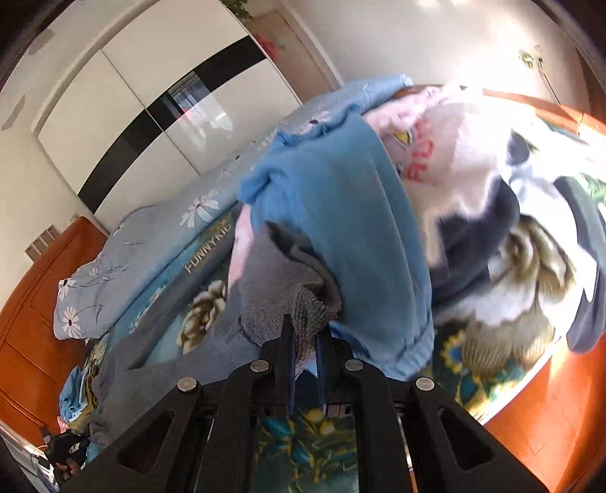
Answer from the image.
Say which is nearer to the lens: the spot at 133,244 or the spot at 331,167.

the spot at 331,167

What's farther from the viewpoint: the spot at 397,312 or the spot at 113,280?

the spot at 113,280

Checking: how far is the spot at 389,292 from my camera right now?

10.5 cm

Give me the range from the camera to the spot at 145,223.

129.5 cm

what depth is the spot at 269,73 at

139.1 cm

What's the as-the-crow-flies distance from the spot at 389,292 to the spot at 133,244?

144.6 cm

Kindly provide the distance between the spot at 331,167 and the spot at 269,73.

193.7 cm

